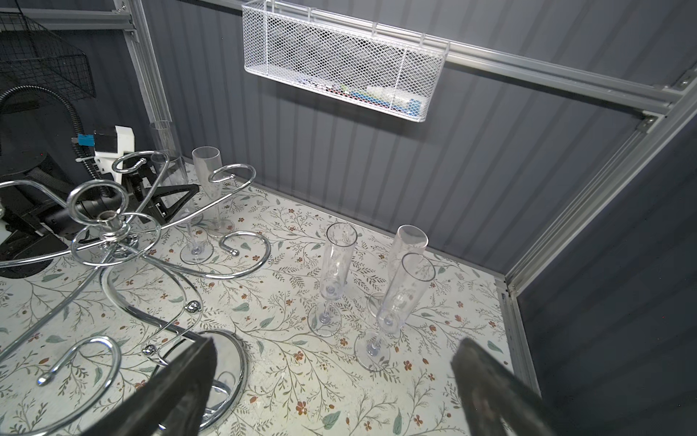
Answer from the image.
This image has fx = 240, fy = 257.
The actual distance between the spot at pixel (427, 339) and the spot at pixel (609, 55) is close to 57.7 cm.
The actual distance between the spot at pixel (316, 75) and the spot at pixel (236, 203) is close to 43.1 cm.
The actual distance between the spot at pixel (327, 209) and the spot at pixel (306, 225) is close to 12.5 cm.
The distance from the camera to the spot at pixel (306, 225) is 71.7 cm.
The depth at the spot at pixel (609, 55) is 41.4 cm.
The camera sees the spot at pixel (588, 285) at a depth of 48.0 cm.
